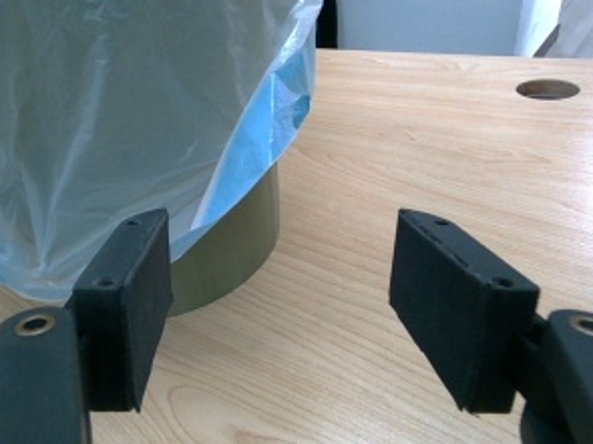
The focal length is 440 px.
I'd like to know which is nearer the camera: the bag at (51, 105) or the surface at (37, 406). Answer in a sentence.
Weighing the bag at (51, 105) against the surface at (37, 406) for camera distance, the nearer is the surface at (37, 406).
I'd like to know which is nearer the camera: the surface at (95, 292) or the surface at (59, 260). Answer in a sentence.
Weighing the surface at (95, 292) against the surface at (59, 260) for camera distance, the nearer is the surface at (95, 292).
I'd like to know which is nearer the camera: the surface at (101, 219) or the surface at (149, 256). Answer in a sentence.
Weighing the surface at (101, 219) against the surface at (149, 256) for camera distance, the nearer is the surface at (149, 256).
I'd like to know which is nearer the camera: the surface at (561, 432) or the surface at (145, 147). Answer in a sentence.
Weighing the surface at (561, 432) against the surface at (145, 147) for camera distance, the nearer is the surface at (561, 432).
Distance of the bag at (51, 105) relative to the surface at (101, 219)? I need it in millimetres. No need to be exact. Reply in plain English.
Straight-line distance, the surface at (101, 219) to the bag at (51, 105): 50 millimetres.
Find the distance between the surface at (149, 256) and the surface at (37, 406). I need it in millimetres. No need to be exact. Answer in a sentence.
Measured in 3D, the distance from the surface at (149, 256) to the surface at (37, 406) is 37 millimetres.
